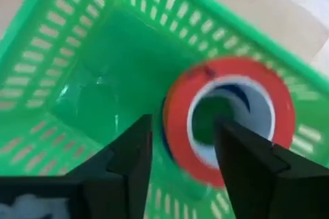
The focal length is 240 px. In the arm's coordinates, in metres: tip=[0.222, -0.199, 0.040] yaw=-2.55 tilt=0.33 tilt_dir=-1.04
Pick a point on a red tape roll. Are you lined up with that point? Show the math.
Red tape roll: pixel (177, 113)
Where the gripper would land: (188, 127)
Offset right in the image: about -0.005 m
Offset up in the image: about 0.007 m
Image right, in the arm's axes = (cos(yaw), sin(yaw)) = (cos(-2.55), sin(-2.55)) = (-0.830, -0.558)
Image up, in the arm's axes = (-sin(yaw), cos(yaw)) = (0.558, -0.830)
Move = offset right * image right + offset up * image up = -0.005 * (-0.830, -0.558) + 0.007 * (0.558, -0.830) = (0.008, -0.003) m
Goal = tip + move = (0.222, -0.199) + (0.008, -0.003) = (0.230, -0.202) m
Distance to move = sqrt(0.008^2 + (-0.003)^2) = 0.009 m
Lined up (within 0.02 m)? 0.009 < 0.02, so yes
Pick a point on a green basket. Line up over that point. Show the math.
Green basket: pixel (80, 66)
Where the gripper would land: (188, 127)
Offset right in the image: about -0.064 m
Offset up in the image: about 0.030 m
Image right, in the arm's axes = (cos(yaw), sin(yaw)) = (cos(-2.55), sin(-2.55)) = (-0.830, -0.558)
Image up, in the arm's axes = (-sin(yaw), cos(yaw)) = (0.558, -0.830)
Move = offset right * image right + offset up * image up = -0.064 * (-0.830, -0.558) + 0.030 * (0.558, -0.830) = (0.070, 0.011) m
Goal = tip + move = (0.222, -0.199) + (0.070, 0.011) = (0.292, -0.188) m
Distance to move = sqrt(0.070^2 + 0.011^2) = 0.071 m
Lined up already (within 0.02 m)? 0.071 >= 0.02, so no
